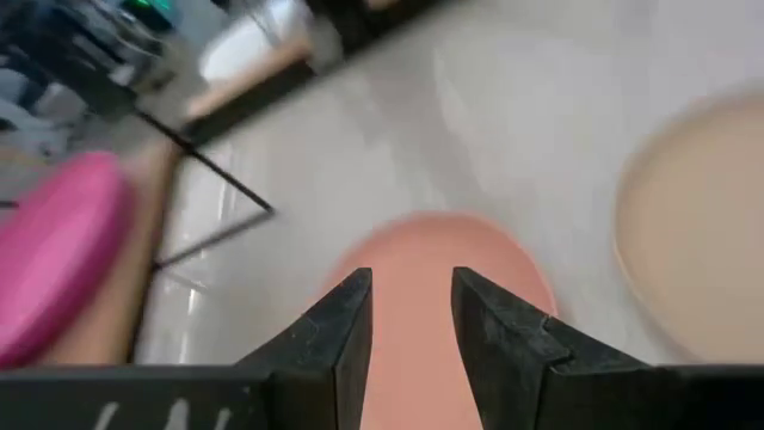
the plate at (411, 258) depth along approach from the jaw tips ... 21 centimetres
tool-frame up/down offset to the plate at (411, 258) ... down: 9 centimetres
